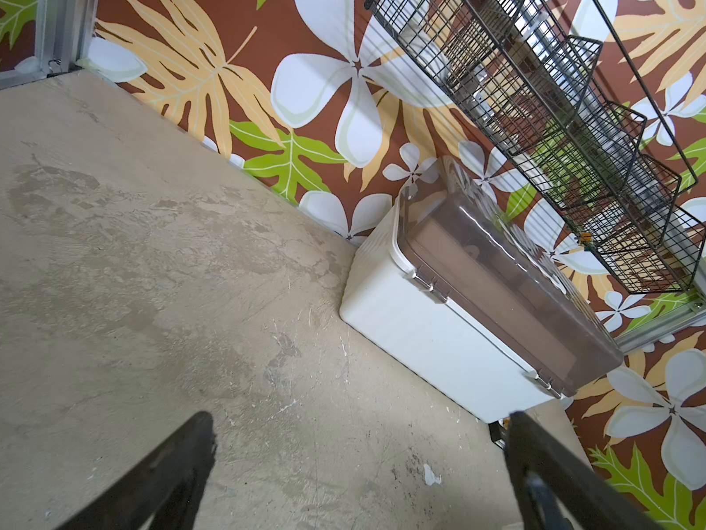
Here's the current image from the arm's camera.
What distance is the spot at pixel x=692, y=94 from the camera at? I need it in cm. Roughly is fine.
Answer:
42 cm
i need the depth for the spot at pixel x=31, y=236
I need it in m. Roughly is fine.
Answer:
0.25 m
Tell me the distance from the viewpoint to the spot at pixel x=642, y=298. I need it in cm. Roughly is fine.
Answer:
67 cm
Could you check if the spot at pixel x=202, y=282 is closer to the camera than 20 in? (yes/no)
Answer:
Yes
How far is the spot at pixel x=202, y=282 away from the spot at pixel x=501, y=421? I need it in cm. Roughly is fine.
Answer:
49 cm
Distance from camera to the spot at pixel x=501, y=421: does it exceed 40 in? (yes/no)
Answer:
No
